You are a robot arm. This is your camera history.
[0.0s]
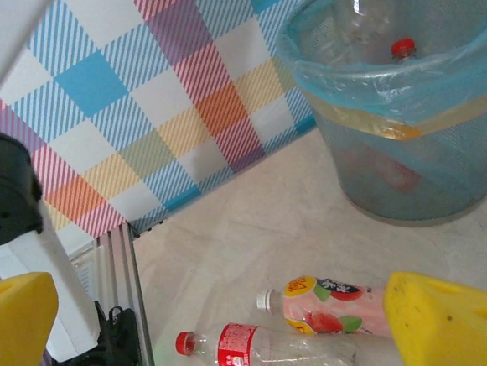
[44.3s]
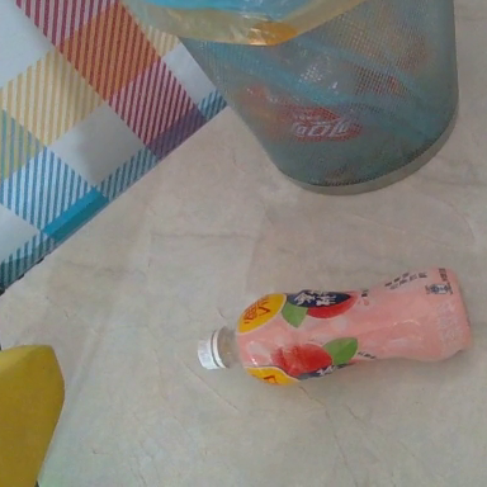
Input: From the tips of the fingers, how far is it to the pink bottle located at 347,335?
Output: approximately 10.6 in
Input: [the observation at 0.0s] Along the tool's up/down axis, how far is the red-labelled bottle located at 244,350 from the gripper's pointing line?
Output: down by 11.7 in
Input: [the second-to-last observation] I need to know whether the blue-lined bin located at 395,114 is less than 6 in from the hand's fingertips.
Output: nope
